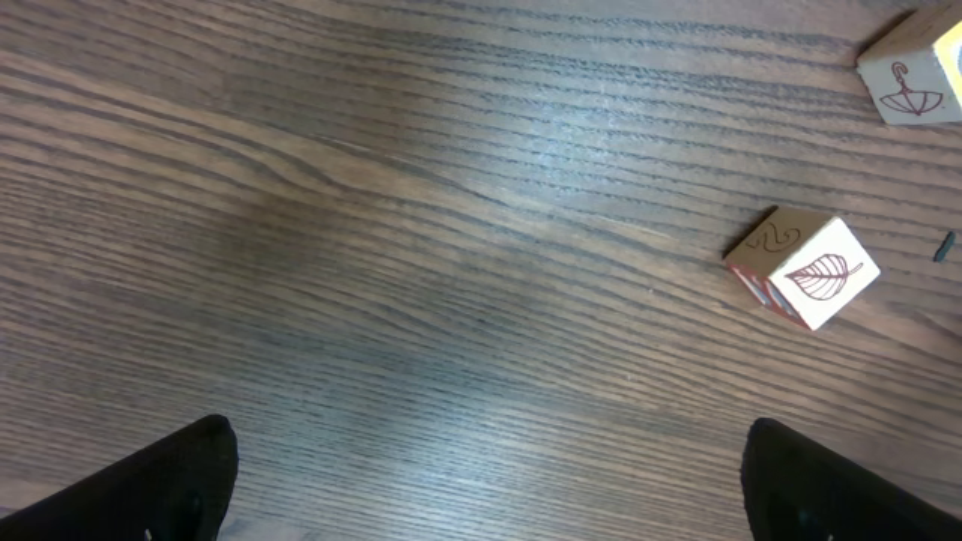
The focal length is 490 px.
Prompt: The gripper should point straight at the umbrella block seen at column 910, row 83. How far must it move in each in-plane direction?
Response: 14.6 centimetres to the right and 5.7 centimetres up

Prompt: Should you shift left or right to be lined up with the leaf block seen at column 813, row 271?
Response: Right

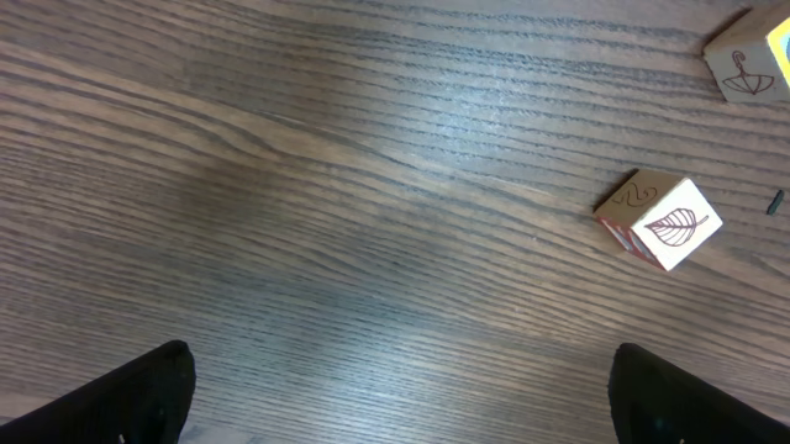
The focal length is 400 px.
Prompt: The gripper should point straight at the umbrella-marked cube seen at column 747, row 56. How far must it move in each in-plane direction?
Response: 14.3 centimetres to the right and 6.2 centimetres up

